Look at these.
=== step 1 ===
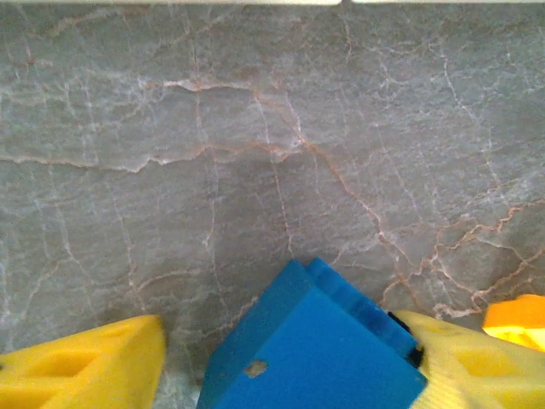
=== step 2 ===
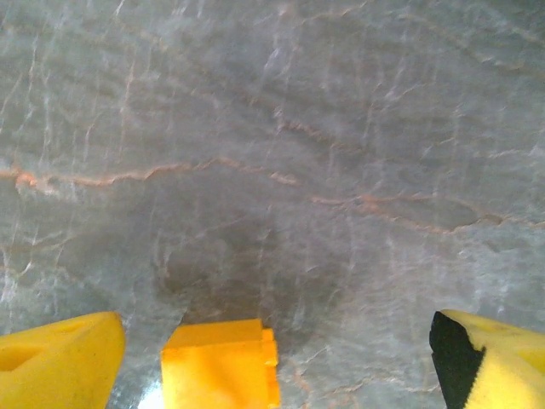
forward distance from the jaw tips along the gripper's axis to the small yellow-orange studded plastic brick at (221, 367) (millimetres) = 15
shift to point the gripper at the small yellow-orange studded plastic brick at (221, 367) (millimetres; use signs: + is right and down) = -19, +36
